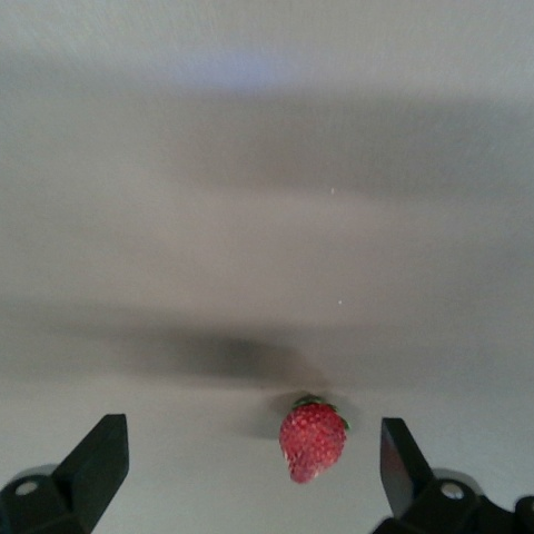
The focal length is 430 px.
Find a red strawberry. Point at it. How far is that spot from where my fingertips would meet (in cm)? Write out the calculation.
Where the fingertips would meet: pixel (258, 425), depth ≈ 16.4 cm
Red strawberry: pixel (312, 434), depth ≈ 19.0 cm
Forward = object depth - fingertip depth = 19.0 - 16.4 = 2.6 cm
Right of the fingertips ≈ 2.2 cm
Down from the fingertips ≈ 1.3 cm
Distance = sqrt(forward^2 + right^2 + down^2) = sqrt(2.6^2 + 2.2^2 + 1.3^2) = 3.6 cm
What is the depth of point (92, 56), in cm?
14.1
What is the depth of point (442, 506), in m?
0.098
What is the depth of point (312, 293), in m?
0.185
